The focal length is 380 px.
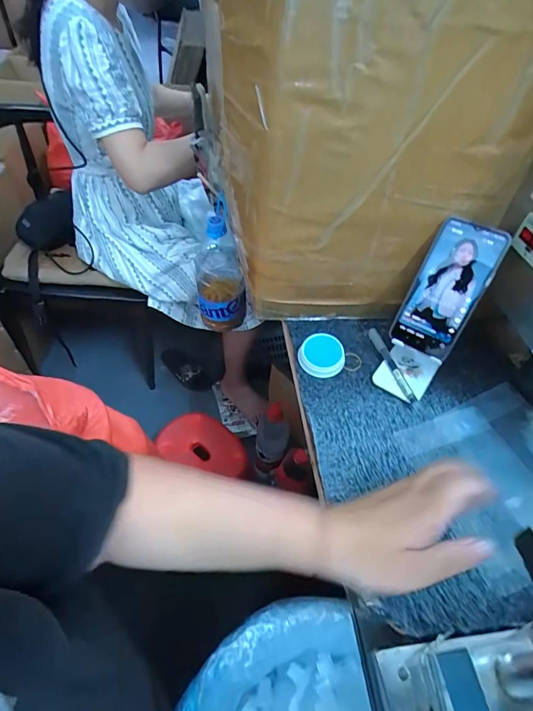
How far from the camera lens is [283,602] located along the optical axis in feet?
1.583

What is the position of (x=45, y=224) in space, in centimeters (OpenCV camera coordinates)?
(-61.4, -36.5, 106.3)

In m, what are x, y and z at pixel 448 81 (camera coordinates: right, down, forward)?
(0.173, -0.259, 0.362)

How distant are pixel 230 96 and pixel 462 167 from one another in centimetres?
29.6

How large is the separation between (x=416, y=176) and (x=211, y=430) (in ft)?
2.815

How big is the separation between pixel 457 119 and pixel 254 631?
60.9cm

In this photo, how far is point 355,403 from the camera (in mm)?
497

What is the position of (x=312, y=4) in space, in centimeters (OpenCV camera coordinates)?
(4.2, -31.8, 34.6)

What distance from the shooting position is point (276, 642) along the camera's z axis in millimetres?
468

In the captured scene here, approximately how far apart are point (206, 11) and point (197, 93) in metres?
0.092

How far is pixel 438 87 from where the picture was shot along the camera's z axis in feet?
1.200

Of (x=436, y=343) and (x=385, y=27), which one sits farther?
(x=436, y=343)

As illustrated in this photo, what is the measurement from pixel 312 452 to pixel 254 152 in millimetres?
362

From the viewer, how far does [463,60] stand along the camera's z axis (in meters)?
0.351

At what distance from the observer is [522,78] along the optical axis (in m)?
0.360

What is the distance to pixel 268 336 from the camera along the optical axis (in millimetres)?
1240

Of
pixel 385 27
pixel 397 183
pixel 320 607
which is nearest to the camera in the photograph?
pixel 385 27

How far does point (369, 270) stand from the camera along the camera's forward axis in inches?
20.15

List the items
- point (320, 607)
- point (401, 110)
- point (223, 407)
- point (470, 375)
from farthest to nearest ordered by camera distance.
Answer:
point (223, 407) > point (470, 375) > point (320, 607) > point (401, 110)

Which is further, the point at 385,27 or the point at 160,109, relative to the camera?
the point at 160,109

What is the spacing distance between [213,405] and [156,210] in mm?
621

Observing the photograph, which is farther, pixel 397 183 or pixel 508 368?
pixel 508 368

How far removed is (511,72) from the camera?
14.06 inches
